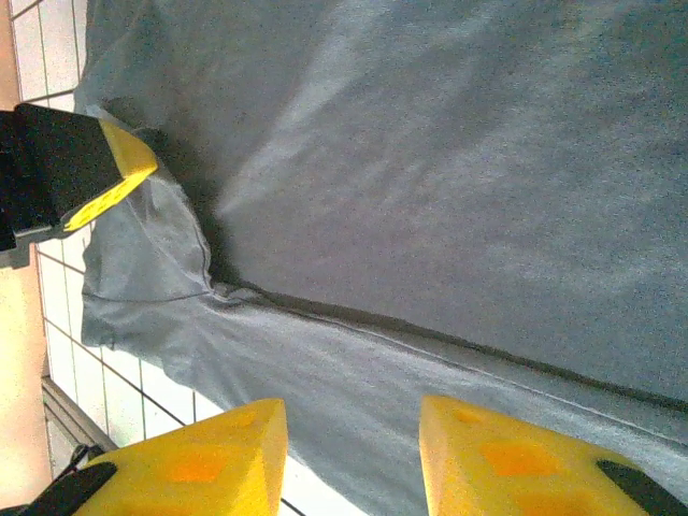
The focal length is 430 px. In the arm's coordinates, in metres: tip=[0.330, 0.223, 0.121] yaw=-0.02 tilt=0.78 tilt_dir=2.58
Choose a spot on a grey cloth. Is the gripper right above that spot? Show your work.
Grey cloth: pixel (455, 169)
Spot straight below the gripper: (519, 324)
Error right in the image: about -0.027 m
Error up in the image: about 0.064 m
Image right, in the arm's axes = (cos(yaw), sin(yaw)) = (cos(-0.02), sin(-0.02)) = (1.000, -0.020)
Image up, in the arm's axes = (-sin(yaw), cos(yaw)) = (0.020, 1.000)
Move = error right * image right + error up * image up = -0.027 * (1.000, -0.020) + 0.064 * (0.020, 1.000) = (-0.026, 0.065) m
New position = tip + move = (0.330, 0.223) + (-0.026, 0.065) = (0.304, 0.288) m
Length of the move = sqrt((-0.026)^2 + 0.065^2) = 0.070 m
Lined up (within 0.02 m)? 0.070 >= 0.02, so no
